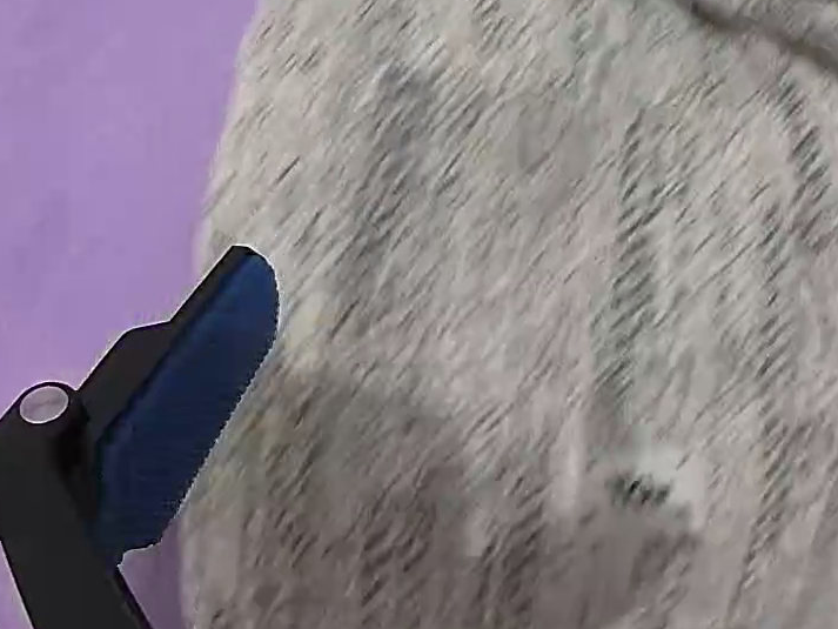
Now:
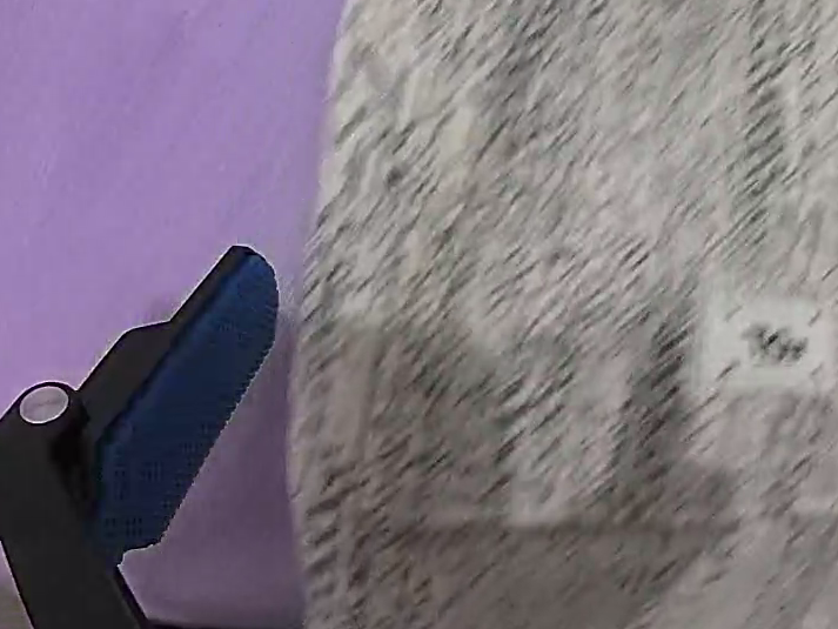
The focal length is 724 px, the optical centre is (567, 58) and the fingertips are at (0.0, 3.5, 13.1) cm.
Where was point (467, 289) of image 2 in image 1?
[325, 457]
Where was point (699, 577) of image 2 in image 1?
out of view
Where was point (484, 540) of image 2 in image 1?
out of view
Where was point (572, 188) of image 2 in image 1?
[425, 360]
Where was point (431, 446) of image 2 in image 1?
[302, 589]
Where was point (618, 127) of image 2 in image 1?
[473, 295]
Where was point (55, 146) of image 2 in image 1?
out of view
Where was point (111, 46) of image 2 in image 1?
[6, 215]
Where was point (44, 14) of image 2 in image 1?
out of view
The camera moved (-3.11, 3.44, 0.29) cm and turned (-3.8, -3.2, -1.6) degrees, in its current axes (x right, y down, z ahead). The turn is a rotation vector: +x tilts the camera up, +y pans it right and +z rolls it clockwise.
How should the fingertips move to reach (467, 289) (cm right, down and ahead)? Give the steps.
Match in image 1: (325, 457)
Lens distortion: too large to triangulate
Depth ≈ 16.3 cm
Right of the camera ≈ -2.4 cm
Down from the camera ≈ 5.4 cm
From the fingertips = (right, down, depth) − fingertips = (-2.4, 5.4, 16.3) − (0.0, 3.5, 13.1) = (-2.4, 1.9, 3.2) cm
Between the fingers? no
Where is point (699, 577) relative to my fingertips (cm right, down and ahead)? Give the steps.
Match in image 1: out of view, so can't triangulate
Depth ≈ 16.4 cm
Right of the camera ≈ 3.8 cm
Down from the camera ≈ 14.8 cm
From the fingertips = (right, down, depth) − fingertips = (3.8, 14.8, 16.4) − (0.0, 3.5, 13.1) = (3.8, 11.3, 3.3) cm
Between the fingers? no
